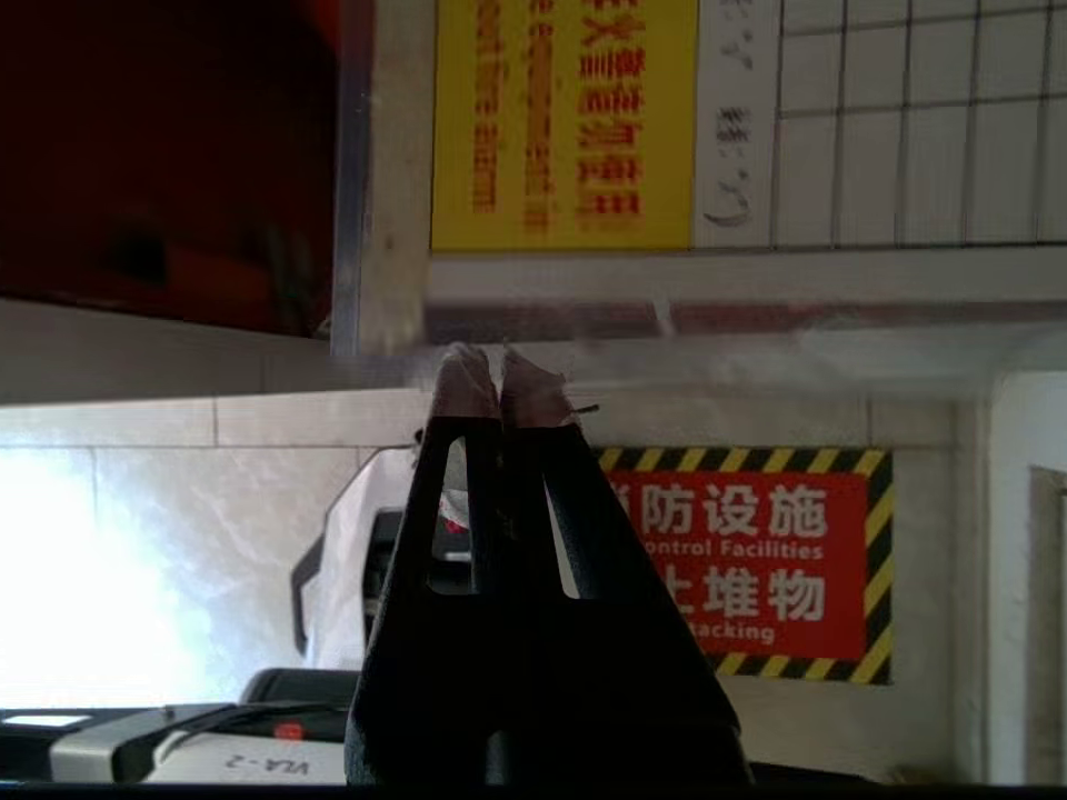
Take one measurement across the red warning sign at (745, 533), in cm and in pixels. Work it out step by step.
Actual size: about 39.4 cm
Opposite edges: (745, 447), (745, 675)
Apparent size = 675 - 447 = 228 px
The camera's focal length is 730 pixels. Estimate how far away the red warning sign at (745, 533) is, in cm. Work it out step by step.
Depth = focal length * actual size / apparent size = 730 * 39.4 / 228 = 126.1 cm
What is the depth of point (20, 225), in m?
0.163
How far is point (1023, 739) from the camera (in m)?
1.026
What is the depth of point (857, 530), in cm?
114.6
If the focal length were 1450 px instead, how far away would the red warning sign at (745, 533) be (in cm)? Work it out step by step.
Depth = focal length * actual size / apparent size = 1450 * 39.4 / 228 = 250.6 cm
